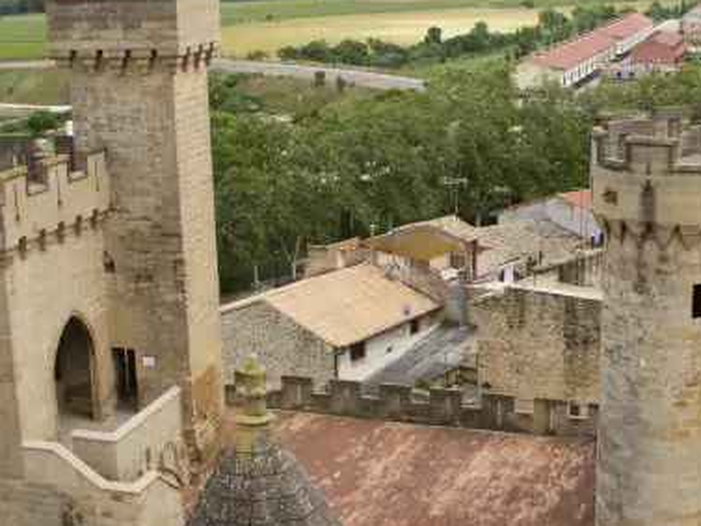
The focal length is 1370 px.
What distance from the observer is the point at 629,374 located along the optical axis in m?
21.4

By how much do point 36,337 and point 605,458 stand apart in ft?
34.2

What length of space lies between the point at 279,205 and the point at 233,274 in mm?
7722

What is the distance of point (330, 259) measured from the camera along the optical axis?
5438 centimetres

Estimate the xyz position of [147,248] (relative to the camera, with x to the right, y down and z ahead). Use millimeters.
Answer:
(-3993, -278, 27371)

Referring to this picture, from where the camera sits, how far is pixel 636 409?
21.5 m

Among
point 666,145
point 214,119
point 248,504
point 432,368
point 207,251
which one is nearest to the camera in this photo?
point 248,504

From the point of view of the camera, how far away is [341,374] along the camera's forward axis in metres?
46.4

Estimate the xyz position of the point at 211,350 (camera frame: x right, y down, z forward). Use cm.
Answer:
(-292, 184, 2886)

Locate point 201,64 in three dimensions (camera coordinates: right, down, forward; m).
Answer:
(-2.90, -3.88, 27.36)

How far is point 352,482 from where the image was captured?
27439mm

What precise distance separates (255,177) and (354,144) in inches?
321

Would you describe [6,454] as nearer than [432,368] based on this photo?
Yes

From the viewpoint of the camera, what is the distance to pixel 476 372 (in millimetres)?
45233

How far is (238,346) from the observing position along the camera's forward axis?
4710 cm

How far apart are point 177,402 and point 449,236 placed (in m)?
30.9

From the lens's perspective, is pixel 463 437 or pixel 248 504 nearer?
pixel 248 504

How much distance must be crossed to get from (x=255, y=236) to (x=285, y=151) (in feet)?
24.1

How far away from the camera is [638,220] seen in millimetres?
20723

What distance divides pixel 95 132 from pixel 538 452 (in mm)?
10999

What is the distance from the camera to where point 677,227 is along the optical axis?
20.5 meters

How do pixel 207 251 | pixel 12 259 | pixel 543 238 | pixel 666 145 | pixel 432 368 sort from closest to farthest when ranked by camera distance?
pixel 666 145, pixel 12 259, pixel 207 251, pixel 432 368, pixel 543 238

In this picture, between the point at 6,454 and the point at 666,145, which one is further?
the point at 6,454
